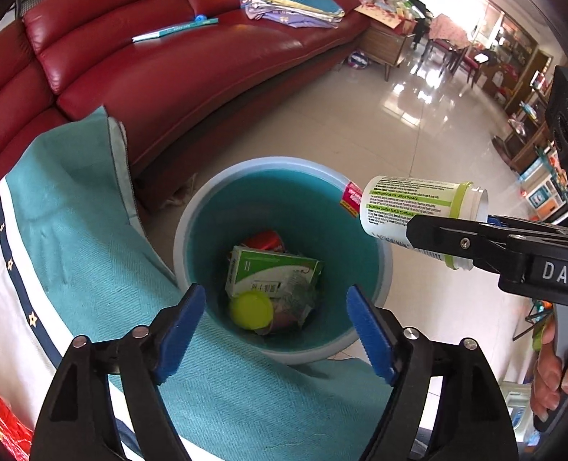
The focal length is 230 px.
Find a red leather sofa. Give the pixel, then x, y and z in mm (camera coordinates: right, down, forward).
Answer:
[169, 63], at (-279, -417, 399)

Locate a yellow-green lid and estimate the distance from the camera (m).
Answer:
[251,309], 0.326 m

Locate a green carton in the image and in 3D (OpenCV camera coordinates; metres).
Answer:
(269, 269), at (-0.021, 0.059, 0.337)

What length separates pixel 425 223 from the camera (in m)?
0.100

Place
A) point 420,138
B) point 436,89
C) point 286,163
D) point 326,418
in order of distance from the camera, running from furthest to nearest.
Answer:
point 436,89
point 420,138
point 286,163
point 326,418

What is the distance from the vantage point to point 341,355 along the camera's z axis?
577 mm

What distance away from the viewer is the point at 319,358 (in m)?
0.182

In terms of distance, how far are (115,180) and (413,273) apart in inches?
34.95

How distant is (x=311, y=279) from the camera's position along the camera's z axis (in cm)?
38.5

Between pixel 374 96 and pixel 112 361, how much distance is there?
158.9 cm

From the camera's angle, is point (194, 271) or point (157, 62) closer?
point (194, 271)

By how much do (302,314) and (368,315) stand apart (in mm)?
295

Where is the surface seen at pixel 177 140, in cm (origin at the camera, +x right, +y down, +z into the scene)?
(-24.6, -21.0, 46.1)

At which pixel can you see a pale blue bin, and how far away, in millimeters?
[192, 225], 231 millimeters

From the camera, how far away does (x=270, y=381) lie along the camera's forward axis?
12.7 cm

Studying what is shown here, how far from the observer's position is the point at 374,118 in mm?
1066

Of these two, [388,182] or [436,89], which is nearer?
[388,182]

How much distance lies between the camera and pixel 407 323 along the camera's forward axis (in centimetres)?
63.4

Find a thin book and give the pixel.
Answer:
(177, 27)

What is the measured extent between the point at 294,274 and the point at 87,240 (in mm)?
293

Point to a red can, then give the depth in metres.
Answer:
[265,241], 0.374 metres

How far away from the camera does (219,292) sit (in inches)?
12.83

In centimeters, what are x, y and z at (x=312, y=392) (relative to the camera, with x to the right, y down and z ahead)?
(2.1, 11.1, 12.7)
